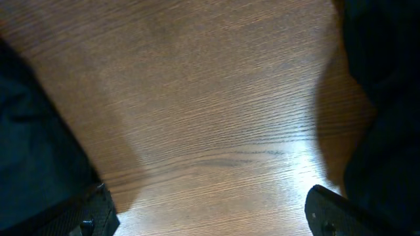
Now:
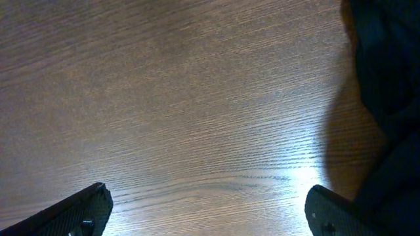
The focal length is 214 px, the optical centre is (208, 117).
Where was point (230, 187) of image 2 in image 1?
[225, 163]
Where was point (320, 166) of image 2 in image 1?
[312, 139]
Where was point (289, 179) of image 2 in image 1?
[283, 153]
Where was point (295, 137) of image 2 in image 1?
[287, 111]
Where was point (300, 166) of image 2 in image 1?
[292, 139]
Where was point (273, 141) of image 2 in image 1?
[265, 116]
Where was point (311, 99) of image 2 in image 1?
[300, 73]
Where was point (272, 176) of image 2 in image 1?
[266, 151]
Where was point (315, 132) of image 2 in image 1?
[306, 105]
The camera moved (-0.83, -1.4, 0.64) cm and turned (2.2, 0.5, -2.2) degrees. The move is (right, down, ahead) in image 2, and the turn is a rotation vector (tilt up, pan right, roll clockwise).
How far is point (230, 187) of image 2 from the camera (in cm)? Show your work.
In image 1: (225, 163)
Lens distortion: small
Without the rotation = (225, 163) rotated by (-2.2, -0.5, 2.2) degrees = (221, 172)
Shift in y = 172 - 187 = -15 px
Pixels from centre = 172 - 117 = 55 px
Depth = (focal length · move down - pixels from centre · move ahead) / shift = (214 · (-1.4) - 55 · 0.64) / (-15) = (-299.6 - 35.2) / (-15) = -334.8 / (-15) = 22.3 cm
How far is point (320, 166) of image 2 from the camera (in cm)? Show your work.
In image 1: (312, 139)
Lens distortion: small
Without the rotation = (312, 139) rotated by (-2.2, -0.5, 2.2) degrees = (309, 151)
Shift in y = 151 - 166 = -15 px
Pixels from centre = 151 - 117 = 34 px
Depth = (focal length · move down - pixels from centre · move ahead) / shift = (214 · (-1.4) - 34 · 0.64) / (-15) = (-299.6 - 21.76) / (-15) = -321.36 / (-15) = 21.4 cm
